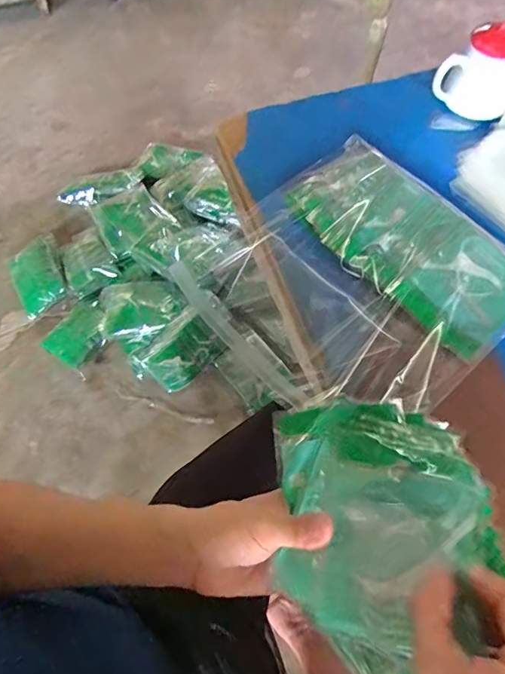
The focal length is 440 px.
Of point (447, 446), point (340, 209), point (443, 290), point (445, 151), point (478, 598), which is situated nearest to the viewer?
point (478, 598)

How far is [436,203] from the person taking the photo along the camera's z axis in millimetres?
492

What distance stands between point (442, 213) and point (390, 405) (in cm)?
25.2

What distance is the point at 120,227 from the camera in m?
1.211

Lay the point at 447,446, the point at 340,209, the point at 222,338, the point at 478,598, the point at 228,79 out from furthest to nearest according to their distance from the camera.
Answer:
the point at 228,79, the point at 222,338, the point at 340,209, the point at 447,446, the point at 478,598

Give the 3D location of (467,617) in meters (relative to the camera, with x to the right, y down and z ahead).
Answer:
(0.130, 0.169, 0.271)

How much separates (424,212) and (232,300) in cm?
74.0

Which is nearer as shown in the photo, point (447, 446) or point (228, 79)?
point (447, 446)

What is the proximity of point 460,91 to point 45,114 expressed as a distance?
1566 mm

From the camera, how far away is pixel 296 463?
359mm

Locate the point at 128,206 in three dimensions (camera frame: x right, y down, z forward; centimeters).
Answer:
(-35.5, -37.4, 124.4)

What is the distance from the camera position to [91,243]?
1292mm

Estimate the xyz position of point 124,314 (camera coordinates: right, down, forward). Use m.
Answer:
(-0.338, -0.061, 1.170)

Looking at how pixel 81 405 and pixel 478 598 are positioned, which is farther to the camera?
pixel 81 405

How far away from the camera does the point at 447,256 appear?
467mm

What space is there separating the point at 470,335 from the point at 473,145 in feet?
0.918

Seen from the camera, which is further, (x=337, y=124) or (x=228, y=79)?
(x=228, y=79)

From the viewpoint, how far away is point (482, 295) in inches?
17.82

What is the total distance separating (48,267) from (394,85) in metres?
1.074

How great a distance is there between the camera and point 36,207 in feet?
4.779

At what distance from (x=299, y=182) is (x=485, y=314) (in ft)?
0.845

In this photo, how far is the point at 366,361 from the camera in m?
0.427

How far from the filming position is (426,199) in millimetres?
496
